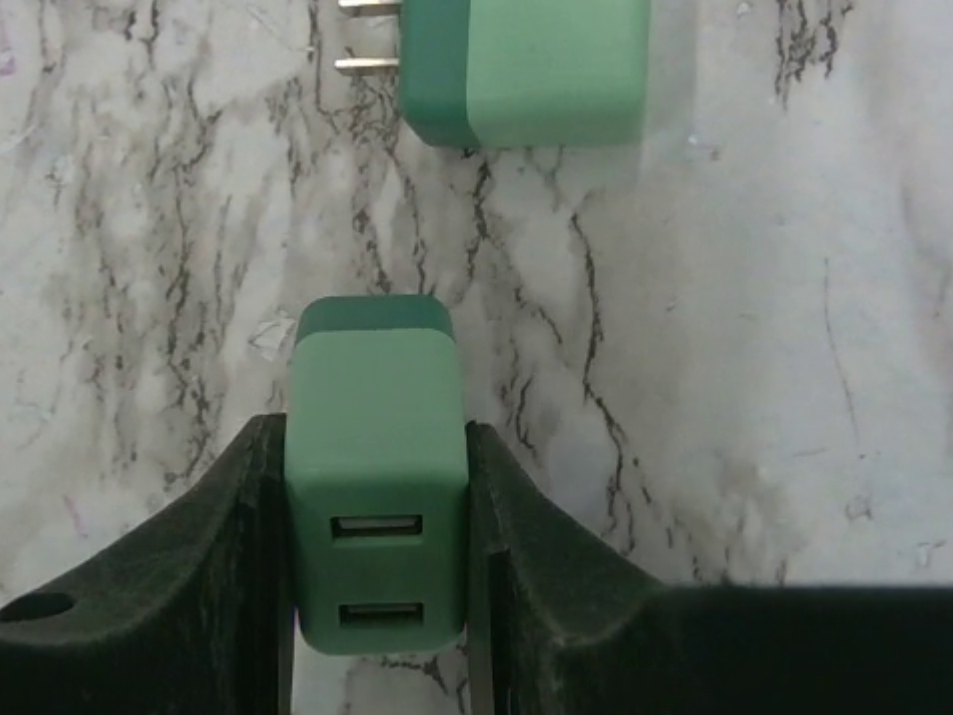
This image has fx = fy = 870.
> True or false: from the camera, it is false that the green USB plug near (x=375, y=485) is right of the loose green plug near (x=525, y=25)?
True.
> Which would a vertical shutter slit moving right-to-left across the frame expose first, the green USB plug near (x=375, y=485) or the loose green plug near (x=525, y=25)?
The loose green plug.
